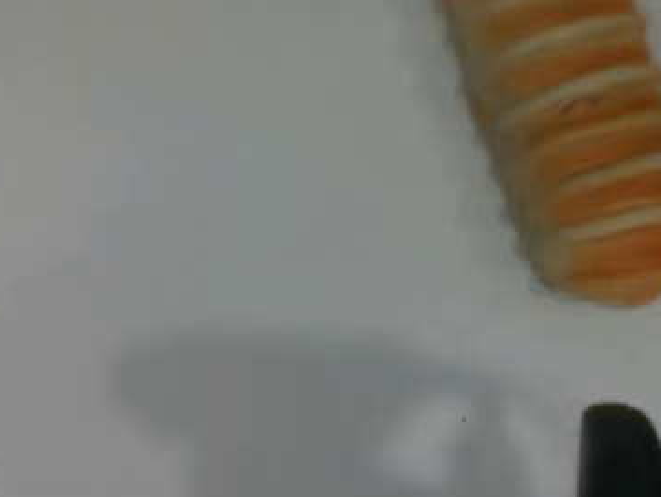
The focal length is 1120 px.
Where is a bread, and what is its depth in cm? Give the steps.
Pixel: (561, 75)
Endpoints: (481, 131), (660, 68)
Size in the image = sqrt((660 - 481)^2 + (131 - 68)^2) = 190 px
True size ≈ 6.4 cm
Distance = focal length * true size / size in the image = 1120 * 6.4 / 190 = 37.7 cm
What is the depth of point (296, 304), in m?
0.382
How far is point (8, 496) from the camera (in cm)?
35.9
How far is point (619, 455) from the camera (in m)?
0.111
